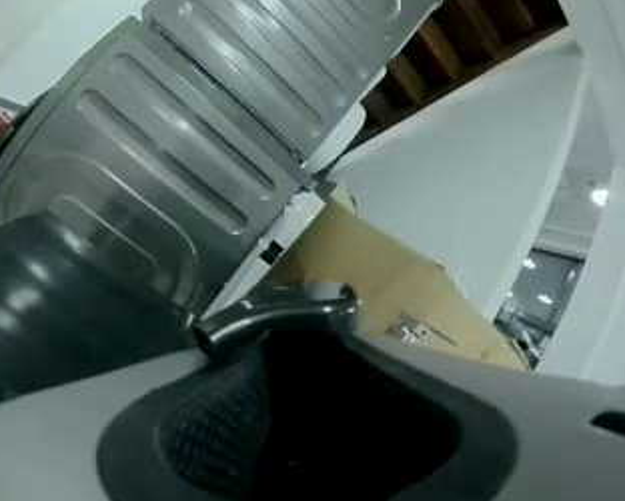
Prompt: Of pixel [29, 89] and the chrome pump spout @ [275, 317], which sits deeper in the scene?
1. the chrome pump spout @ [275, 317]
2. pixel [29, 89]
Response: 2.

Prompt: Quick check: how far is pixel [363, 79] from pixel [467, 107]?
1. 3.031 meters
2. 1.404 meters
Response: 2.

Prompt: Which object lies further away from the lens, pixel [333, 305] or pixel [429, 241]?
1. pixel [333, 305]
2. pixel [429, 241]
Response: 2.

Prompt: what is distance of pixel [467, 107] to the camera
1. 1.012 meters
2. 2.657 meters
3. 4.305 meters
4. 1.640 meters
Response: 4.

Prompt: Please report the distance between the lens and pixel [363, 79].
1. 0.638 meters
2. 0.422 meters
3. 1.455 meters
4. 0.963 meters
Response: 1.

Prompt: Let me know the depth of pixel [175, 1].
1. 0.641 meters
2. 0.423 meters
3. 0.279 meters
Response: 2.

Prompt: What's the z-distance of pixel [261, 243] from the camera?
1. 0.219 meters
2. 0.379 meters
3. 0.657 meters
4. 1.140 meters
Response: 3.

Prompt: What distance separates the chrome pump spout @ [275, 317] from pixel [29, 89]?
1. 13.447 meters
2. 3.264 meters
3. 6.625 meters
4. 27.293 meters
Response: 2.

